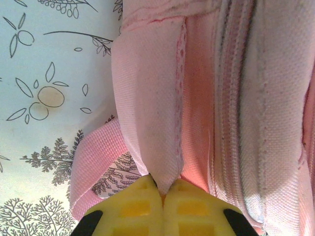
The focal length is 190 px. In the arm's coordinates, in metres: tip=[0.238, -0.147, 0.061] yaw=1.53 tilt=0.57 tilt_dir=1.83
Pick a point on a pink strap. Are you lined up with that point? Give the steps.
Pink strap: pixel (93, 157)
Where the gripper would land: (125, 150)
Gap right in the image ~ -0.023 m
Gap up in the image ~ 0.005 m (measured parallel to the ground, though from here the point appears below the landing spot)
Image right, in the arm's axes = (cos(yaw), sin(yaw)) = (cos(1.53), sin(1.53)) = (0.041, 0.999)
Image up, in the arm's axes = (-sin(yaw), cos(yaw)) = (-0.999, 0.041)
Move = gap right * image right + gap up * image up = -0.023 * (0.041, 0.999) + 0.005 * (-0.999, 0.041) = (-0.006, -0.023) m
Goal = tip + move = (0.238, -0.147) + (-0.006, -0.023) = (0.232, -0.170) m
Length of the move = sqrt((-0.006)**2 + (-0.023)**2) = 0.024 m
Lined up (within 0.02 m)? 0.024 >= 0.02, so no
